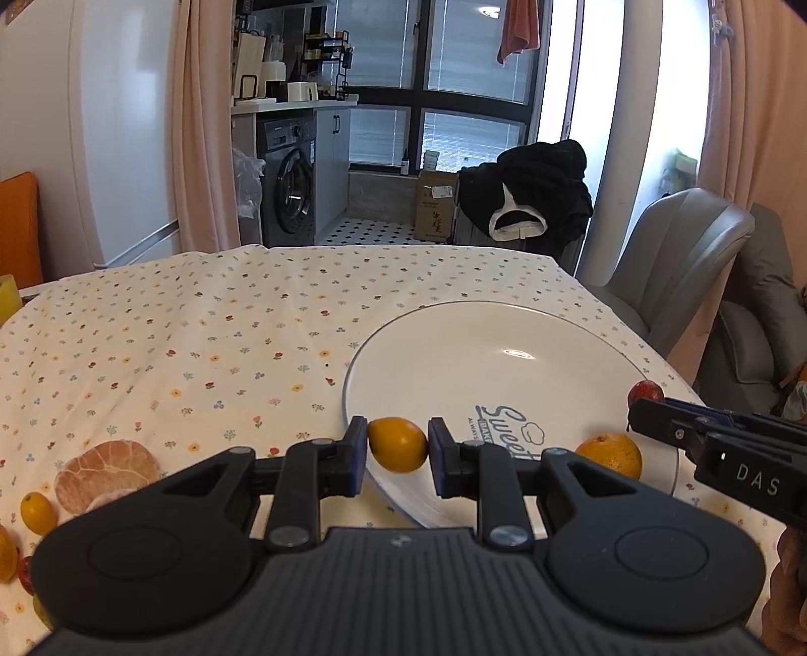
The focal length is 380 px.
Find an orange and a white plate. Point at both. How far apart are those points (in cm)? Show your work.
Orange: at (399, 445), depth: about 13.4 cm
White plate: at (528, 377), depth: about 26.0 cm
Gap in the image plane: about 9.3 cm
Depth gap = 26.0 - 13.4 = 12.6 cm
Straight-line distance = sqrt(gap in the image plane^2 + depth gap^2) = sqrt(9.3^2 + 12.6^2) = 15.7 cm
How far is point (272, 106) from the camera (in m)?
1.264
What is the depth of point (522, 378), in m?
0.259
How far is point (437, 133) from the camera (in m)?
2.389
